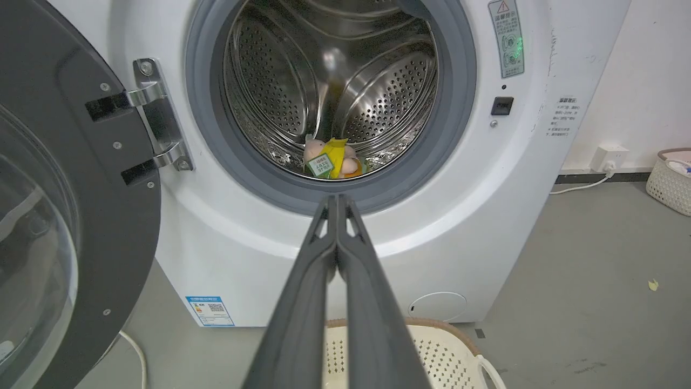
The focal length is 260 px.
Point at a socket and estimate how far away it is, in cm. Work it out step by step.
Location: (608, 153)
Opposite edges: (594, 153), (622, 165)
Span in the image = sqrt((622 - 594)^2 + (165 - 153)^2) = 30 px
Real span ≈ 11.0 cm
Depth = focal length * real span / span in the image = 260 * 11.0 / 30 = 95.3 cm
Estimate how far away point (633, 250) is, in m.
0.708
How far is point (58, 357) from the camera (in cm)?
25.1
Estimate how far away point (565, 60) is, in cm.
26.5
